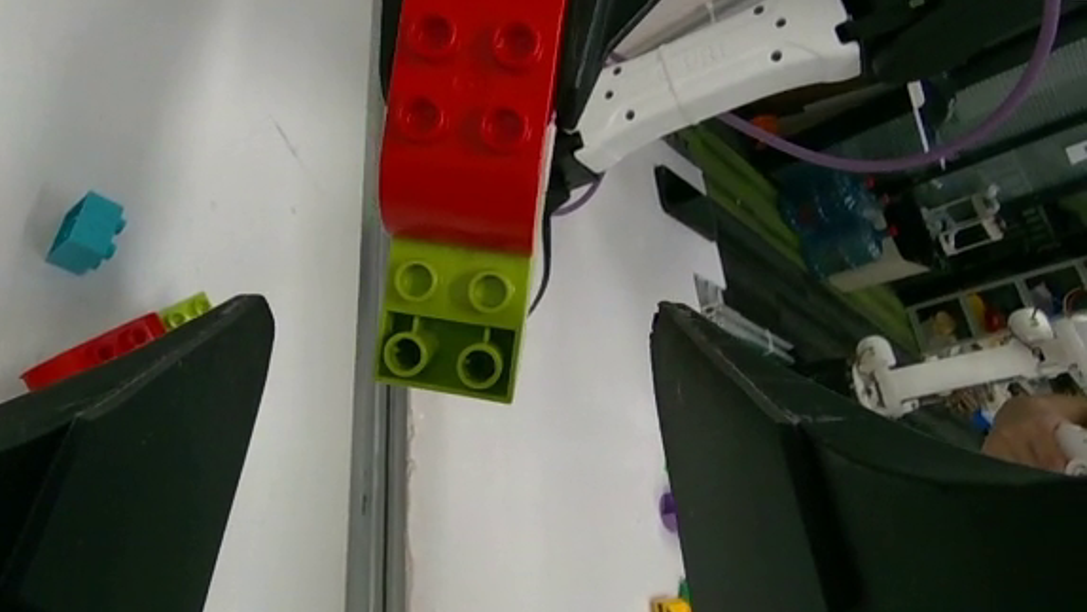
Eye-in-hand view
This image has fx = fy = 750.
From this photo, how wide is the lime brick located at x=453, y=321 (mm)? The lime brick located at x=453, y=321: about 31 mm.
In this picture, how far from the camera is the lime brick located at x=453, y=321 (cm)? The camera is 16.1 cm from the lime brick located at x=453, y=321.
